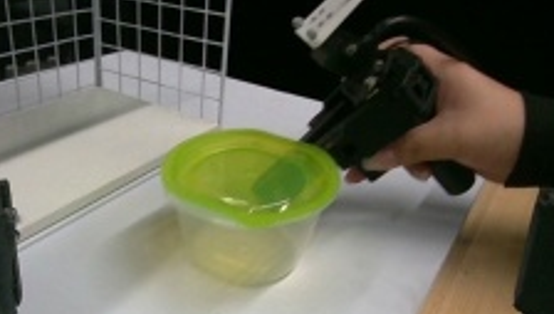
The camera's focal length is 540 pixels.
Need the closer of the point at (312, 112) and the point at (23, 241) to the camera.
The point at (23, 241) is closer to the camera.
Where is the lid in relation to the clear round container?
The lid is on top of the clear round container.
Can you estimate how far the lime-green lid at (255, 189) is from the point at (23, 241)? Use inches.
Best guess: 6.0 inches.
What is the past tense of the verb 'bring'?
Brought
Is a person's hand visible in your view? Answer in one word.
Yes
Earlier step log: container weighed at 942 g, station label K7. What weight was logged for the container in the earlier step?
942 g
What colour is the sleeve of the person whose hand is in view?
The sleeve is black.
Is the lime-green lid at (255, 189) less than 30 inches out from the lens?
Yes.
